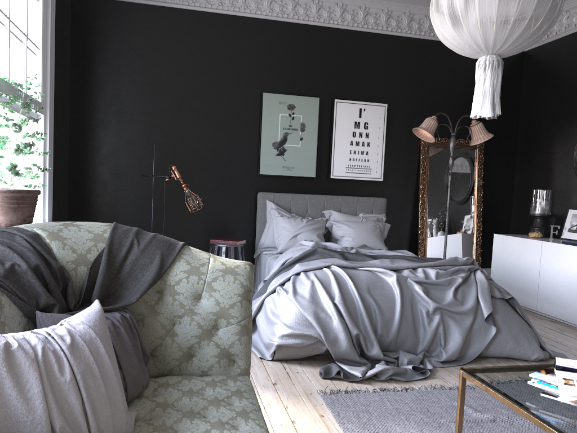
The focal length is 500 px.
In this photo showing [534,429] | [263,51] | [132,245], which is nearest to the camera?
[132,245]

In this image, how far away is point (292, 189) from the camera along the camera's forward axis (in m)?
6.69

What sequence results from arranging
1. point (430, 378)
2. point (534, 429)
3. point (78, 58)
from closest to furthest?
point (534, 429) < point (430, 378) < point (78, 58)

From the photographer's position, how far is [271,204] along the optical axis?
21.0ft

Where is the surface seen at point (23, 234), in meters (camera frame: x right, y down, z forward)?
(-1.09, 0.03, 2.05)

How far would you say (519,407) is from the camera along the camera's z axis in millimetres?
1894

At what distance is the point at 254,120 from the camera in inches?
256

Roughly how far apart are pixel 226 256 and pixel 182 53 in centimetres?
263

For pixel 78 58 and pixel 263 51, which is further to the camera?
pixel 263 51

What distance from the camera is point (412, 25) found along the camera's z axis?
6.83 meters

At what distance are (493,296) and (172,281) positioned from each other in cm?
309

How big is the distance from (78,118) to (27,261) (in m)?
4.57

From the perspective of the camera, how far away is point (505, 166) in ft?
24.2

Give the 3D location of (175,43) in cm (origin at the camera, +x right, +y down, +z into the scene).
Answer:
(-141, -227, 622)

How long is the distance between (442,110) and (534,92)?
1320 mm

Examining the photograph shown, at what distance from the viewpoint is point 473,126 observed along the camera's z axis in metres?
6.45

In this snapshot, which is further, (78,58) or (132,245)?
(78,58)

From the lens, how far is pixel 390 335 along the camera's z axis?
3.99m

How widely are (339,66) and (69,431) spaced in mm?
6049

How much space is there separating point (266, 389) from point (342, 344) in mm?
733

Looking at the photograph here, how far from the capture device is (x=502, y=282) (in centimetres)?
660

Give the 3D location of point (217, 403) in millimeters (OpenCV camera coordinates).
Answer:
(-291, 723, 2038)
